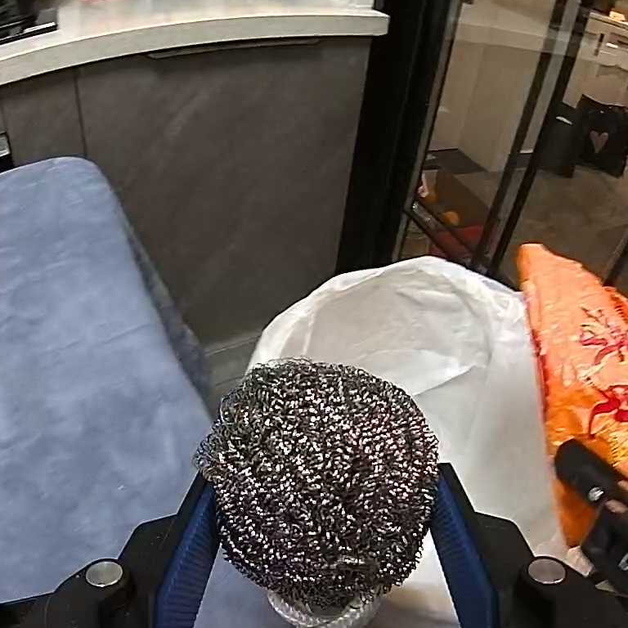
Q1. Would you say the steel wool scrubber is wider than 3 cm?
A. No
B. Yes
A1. B

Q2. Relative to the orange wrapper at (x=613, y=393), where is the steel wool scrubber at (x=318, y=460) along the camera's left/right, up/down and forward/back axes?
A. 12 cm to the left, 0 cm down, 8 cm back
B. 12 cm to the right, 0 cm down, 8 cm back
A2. A

